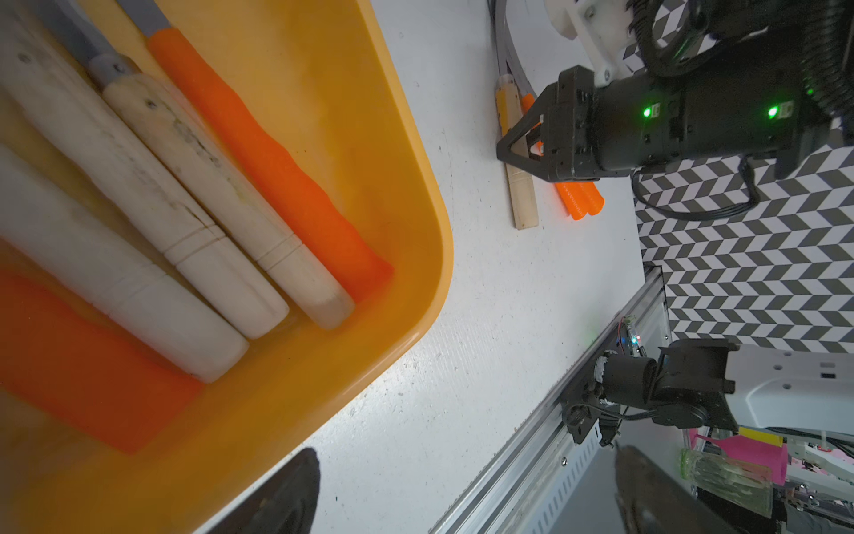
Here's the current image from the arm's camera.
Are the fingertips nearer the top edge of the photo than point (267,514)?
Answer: Yes.
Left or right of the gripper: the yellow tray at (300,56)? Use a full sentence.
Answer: With respect to the fingers, the yellow tray at (300,56) is located on the left.
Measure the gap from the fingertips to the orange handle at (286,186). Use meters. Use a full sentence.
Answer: The distance separating the orange handle at (286,186) from the fingertips is 0.134 meters.
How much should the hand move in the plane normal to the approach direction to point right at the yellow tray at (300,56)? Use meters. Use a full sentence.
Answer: The alignment correction needed for the yellow tray at (300,56) in the end effector's frame is 0.078 meters left and 0.116 meters up.
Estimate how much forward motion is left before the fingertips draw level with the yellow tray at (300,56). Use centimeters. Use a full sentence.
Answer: Moving straight along its axis, the tool tip reaches the level of the yellow tray at (300,56) after 13.3 centimeters.
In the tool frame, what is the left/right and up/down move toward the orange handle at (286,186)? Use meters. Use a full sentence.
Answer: To center the orange handle at (286,186) on the tool axis, the gripper moves 0.079 meters left and 0.060 meters up.
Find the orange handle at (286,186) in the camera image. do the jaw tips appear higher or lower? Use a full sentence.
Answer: The jaw tips are lower in the camera image.
